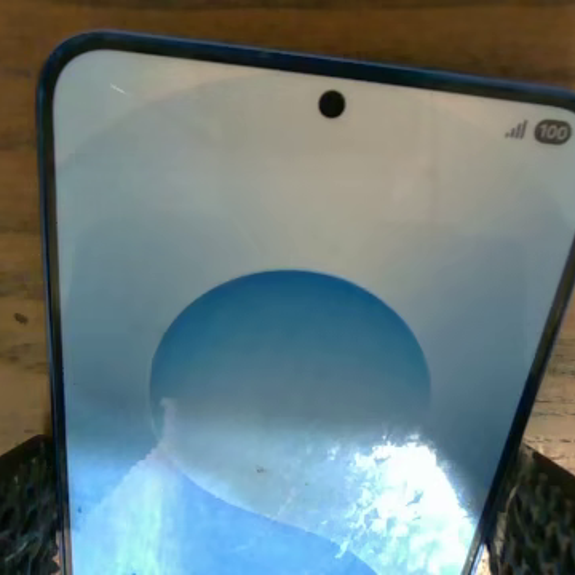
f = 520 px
With respect to the gripper tips, the lateral displacement of the phone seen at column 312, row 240 is 0.5 cm right.
In the camera picture, the vertical way to aim at the phone is up.
